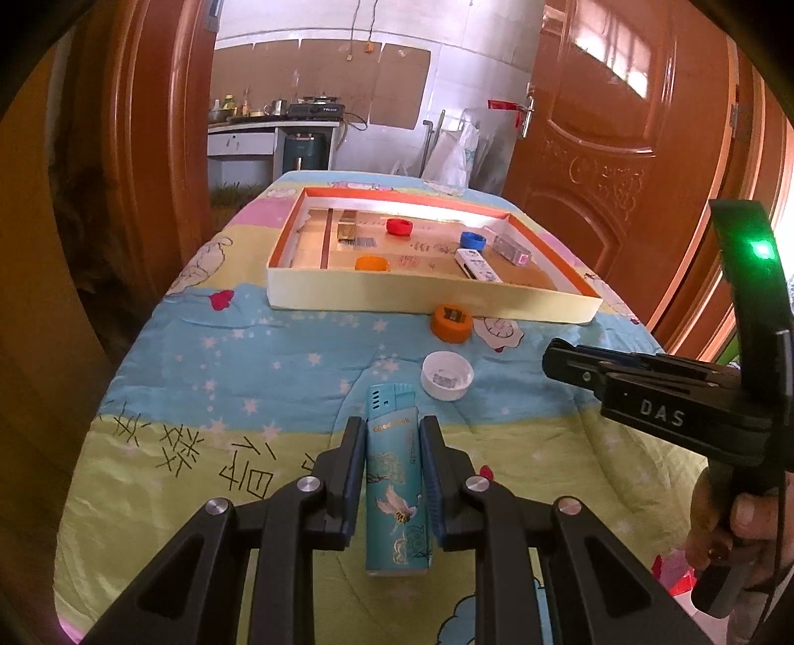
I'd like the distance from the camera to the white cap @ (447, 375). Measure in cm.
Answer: 17.4 centimeters
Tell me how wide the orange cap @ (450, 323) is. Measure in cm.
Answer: 3.0 centimeters
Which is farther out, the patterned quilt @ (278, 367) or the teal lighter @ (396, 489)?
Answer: the patterned quilt
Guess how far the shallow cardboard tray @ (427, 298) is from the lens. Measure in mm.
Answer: 221 millimeters
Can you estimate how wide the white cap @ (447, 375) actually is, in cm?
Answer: 3.0 centimeters
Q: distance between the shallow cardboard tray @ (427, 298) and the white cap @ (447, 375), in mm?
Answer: 70 millimeters
